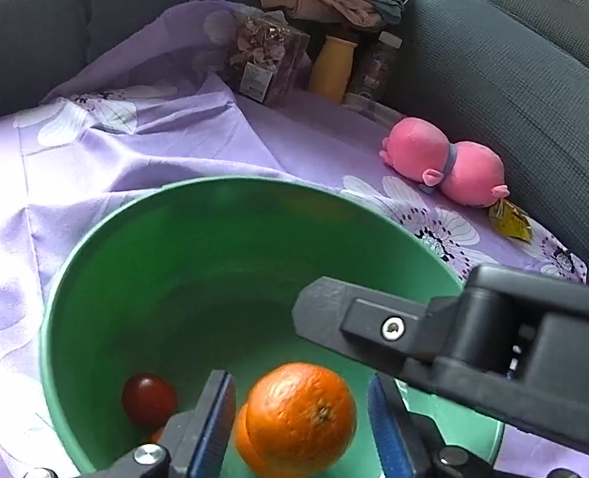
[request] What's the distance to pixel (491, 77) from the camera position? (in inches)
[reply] Maybe 22.3 inches.
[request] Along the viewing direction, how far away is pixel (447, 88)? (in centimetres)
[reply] Close to 60.1 centimetres.
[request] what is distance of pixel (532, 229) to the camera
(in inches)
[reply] Estimated at 21.0 inches.
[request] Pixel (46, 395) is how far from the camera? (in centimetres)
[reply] Pixel (46, 395) sits about 9.9 centimetres away.
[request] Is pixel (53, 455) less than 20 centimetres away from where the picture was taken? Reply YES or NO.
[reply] YES
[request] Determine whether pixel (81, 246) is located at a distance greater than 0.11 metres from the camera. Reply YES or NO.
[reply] YES
